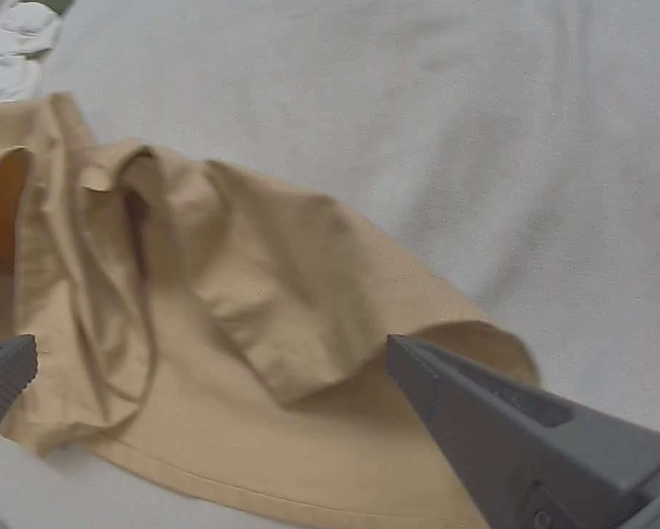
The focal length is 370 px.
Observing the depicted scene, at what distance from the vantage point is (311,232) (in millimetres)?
174

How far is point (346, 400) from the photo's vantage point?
192 mm

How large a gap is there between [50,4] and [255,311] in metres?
0.523

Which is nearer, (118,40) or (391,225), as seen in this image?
(391,225)

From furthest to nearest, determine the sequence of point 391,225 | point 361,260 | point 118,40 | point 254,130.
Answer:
point 118,40
point 254,130
point 391,225
point 361,260

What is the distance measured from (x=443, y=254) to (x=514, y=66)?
0.411 feet

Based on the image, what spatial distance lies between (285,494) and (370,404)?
6.1cm

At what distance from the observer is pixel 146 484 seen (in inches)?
7.94

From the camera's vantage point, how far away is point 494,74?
0.212 m

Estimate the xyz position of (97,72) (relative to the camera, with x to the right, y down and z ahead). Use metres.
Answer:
(-0.234, -0.190, 0.296)

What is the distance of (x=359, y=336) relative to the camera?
0.541ft

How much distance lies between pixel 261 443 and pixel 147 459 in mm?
70

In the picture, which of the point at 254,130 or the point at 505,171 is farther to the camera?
the point at 254,130

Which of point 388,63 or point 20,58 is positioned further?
point 20,58

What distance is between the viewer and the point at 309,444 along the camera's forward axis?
0.190 m

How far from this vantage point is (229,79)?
25.5 cm

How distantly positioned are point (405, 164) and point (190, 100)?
0.173 metres

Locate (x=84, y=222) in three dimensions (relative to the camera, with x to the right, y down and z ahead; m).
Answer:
(-0.139, -0.018, 0.184)

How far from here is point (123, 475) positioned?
0.205m

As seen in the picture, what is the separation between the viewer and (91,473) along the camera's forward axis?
20.7 centimetres

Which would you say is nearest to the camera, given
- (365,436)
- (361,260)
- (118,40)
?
(361,260)

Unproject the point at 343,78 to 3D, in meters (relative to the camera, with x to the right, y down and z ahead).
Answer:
(0.014, -0.121, 0.235)

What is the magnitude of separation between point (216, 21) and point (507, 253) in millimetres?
290
